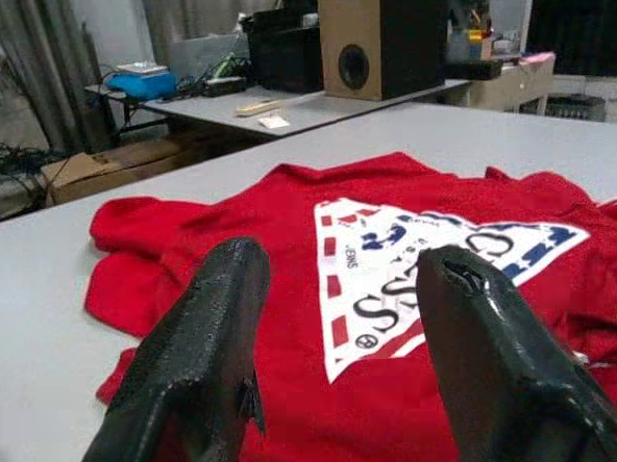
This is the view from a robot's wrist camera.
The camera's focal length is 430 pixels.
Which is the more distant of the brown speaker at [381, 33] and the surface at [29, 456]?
The brown speaker at [381, 33].
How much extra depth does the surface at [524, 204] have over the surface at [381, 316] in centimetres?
Approximately 10.7 centimeters.
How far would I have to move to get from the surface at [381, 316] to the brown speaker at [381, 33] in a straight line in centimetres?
Approximately 86.6 centimeters.
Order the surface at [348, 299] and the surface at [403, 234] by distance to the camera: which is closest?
The surface at [348, 299].
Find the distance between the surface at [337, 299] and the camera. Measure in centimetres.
Approximately 30.7 centimeters.
